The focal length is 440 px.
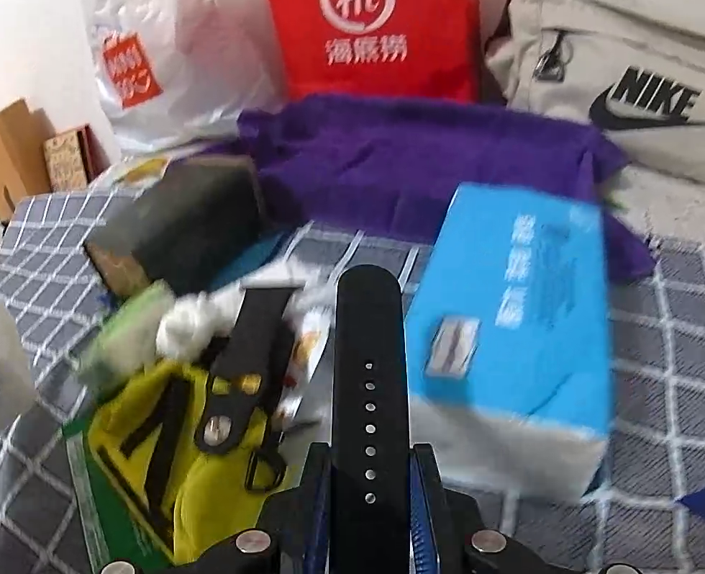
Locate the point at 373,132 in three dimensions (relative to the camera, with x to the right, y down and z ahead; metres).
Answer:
(0.022, -0.168, 0.463)

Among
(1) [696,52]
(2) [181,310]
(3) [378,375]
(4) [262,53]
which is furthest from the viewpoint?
(4) [262,53]

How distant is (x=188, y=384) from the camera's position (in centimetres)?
19.4

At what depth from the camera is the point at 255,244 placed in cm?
33.9

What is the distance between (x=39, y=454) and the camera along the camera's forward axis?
0.211 metres

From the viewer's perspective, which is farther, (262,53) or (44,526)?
(262,53)

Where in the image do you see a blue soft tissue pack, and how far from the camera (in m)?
[513,350], 0.156 m

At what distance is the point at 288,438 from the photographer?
17.0 cm

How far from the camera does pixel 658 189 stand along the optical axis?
34.5 cm

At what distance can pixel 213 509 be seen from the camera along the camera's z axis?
0.141 meters

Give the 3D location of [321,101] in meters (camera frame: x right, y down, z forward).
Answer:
(-0.038, -0.226, 0.506)

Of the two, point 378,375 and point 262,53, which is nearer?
point 378,375

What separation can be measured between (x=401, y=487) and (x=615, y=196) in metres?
0.347

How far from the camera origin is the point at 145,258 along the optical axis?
0.253m

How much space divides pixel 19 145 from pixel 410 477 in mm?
1101

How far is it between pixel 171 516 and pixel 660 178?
48.2cm

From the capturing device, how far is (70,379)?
0.255 meters

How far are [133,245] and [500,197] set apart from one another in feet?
0.724

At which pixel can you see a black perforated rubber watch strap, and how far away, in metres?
[369,431], 0.110 metres
